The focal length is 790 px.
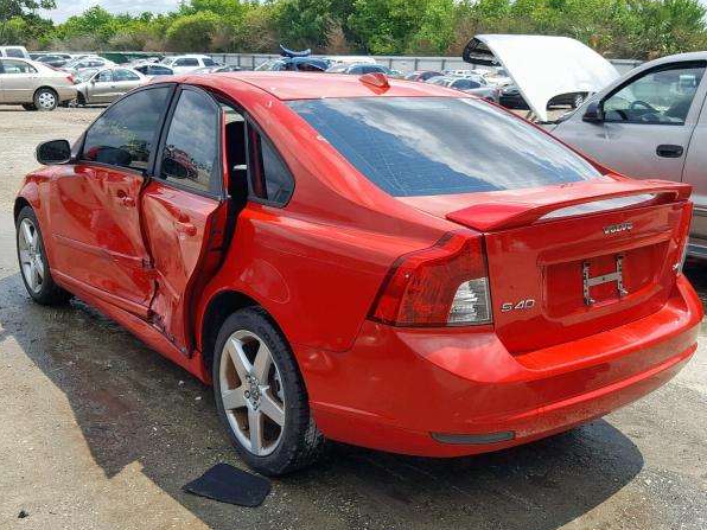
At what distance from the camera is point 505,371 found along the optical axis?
8.45 ft

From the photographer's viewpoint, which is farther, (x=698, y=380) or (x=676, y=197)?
(x=698, y=380)

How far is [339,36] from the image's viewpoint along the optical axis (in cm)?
6663

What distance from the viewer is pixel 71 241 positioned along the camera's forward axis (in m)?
4.68

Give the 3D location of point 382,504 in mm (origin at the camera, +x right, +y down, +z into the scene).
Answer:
(112, 924, 3056)

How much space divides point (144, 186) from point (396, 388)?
1.95m

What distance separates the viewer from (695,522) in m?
2.97

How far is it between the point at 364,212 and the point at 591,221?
2.62 feet

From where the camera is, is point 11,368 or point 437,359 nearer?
point 437,359

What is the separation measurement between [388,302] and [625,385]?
39.0 inches

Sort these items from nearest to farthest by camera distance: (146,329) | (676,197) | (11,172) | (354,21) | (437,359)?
(437,359) → (676,197) → (146,329) → (11,172) → (354,21)

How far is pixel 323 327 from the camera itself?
278cm

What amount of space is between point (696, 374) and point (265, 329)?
2.73m

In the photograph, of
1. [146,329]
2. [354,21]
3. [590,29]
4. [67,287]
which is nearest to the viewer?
[146,329]

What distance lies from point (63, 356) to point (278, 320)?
216cm

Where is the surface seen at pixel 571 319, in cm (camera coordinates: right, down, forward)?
(79, 20, 285)

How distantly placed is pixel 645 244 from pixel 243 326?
5.29 ft

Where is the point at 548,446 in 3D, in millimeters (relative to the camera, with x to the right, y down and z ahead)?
(875, 813, 3545)

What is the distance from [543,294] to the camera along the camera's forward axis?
108 inches

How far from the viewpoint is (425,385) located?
2540 millimetres

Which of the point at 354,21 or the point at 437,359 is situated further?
the point at 354,21

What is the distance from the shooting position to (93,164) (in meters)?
4.50

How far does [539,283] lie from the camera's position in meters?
2.72
